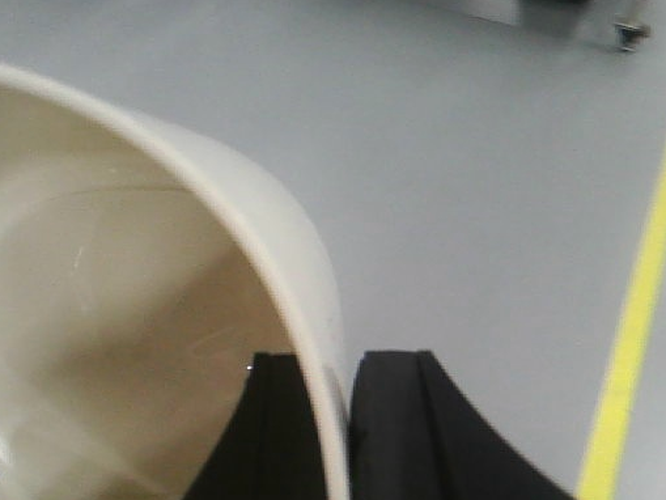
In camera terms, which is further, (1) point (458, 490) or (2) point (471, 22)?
(2) point (471, 22)

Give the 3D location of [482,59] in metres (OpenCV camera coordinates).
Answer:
(0.489, -0.624, 2.096)

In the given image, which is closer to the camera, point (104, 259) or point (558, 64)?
point (104, 259)

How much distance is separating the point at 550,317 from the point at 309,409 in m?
1.355

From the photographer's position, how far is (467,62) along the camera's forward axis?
82.19 inches

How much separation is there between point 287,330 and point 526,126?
179.6cm

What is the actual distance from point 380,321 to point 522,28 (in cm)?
141.7

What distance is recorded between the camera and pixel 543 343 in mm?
1321

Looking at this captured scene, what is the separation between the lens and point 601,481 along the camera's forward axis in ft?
3.694

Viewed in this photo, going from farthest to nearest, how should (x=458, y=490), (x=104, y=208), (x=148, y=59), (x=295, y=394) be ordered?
(x=148, y=59) → (x=104, y=208) → (x=295, y=394) → (x=458, y=490)

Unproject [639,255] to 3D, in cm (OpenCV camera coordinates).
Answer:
(70.8, 1.3, 149.8)

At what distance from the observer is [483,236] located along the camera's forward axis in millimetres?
1531

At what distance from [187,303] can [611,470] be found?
1147 mm

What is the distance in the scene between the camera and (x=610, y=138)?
5.935ft

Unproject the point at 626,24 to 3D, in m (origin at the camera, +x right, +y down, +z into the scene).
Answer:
(0.952, -0.735, 2.078)

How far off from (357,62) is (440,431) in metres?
2.077

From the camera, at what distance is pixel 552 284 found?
4.690 feet

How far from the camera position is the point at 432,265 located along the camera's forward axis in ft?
4.789

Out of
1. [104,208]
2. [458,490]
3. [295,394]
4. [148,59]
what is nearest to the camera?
[458,490]

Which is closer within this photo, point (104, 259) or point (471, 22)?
point (104, 259)

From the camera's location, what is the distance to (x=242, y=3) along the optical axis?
2331mm

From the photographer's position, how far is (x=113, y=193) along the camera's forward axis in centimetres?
17.0

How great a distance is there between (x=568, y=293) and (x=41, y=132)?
1395mm
